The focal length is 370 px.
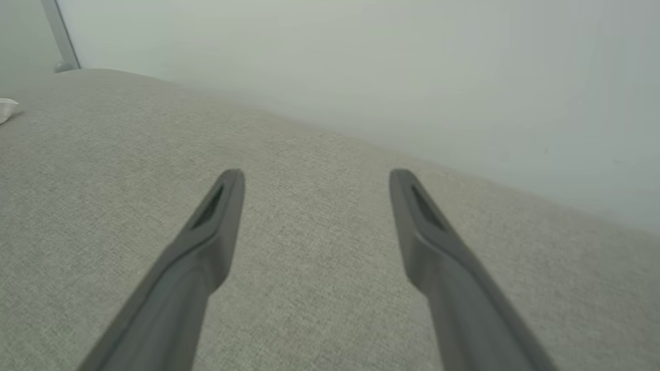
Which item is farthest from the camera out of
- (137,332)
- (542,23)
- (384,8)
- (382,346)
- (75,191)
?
(384,8)

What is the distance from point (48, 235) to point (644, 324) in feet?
1.277

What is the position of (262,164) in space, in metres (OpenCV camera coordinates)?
(-0.062, -0.019, 0.329)

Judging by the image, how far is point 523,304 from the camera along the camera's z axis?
0.747 feet

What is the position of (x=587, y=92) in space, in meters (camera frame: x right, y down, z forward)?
(0.278, -0.101, 0.396)

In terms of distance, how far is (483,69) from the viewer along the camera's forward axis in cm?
43.4

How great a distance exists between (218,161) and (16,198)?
0.162 m

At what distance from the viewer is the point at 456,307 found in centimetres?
7.1

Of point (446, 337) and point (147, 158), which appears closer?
point (446, 337)

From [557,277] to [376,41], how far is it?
349 millimetres

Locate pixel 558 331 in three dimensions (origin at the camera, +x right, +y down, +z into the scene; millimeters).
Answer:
(129, 83, 215)

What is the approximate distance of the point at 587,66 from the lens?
383 millimetres

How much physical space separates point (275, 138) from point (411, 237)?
12.06 inches

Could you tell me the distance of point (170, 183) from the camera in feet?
0.977

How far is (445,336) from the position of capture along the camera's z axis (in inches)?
2.86

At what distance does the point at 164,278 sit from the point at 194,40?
2.169ft

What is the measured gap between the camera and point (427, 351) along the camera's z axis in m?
0.202

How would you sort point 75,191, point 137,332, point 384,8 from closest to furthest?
point 137,332 → point 75,191 → point 384,8

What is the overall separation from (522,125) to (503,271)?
0.871 ft

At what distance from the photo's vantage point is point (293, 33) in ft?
1.729

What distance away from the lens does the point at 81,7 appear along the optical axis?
74.5 cm

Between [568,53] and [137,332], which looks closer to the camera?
[137,332]
